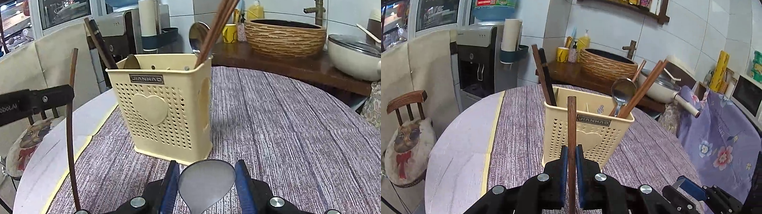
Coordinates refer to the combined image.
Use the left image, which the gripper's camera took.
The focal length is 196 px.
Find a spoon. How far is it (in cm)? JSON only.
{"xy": [204, 187], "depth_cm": 11.0}
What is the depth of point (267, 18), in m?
1.007
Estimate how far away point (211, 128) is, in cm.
37.3
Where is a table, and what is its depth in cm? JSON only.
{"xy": [301, 133], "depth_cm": 33.7}
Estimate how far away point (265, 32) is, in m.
0.676
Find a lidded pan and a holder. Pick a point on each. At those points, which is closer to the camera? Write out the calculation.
Lidded pan: pixel (361, 56), depth ≈ 47.4 cm
Holder: pixel (162, 104), depth ≈ 24.2 cm
Depths: 24.2 < 47.4
Closer to the camera: holder
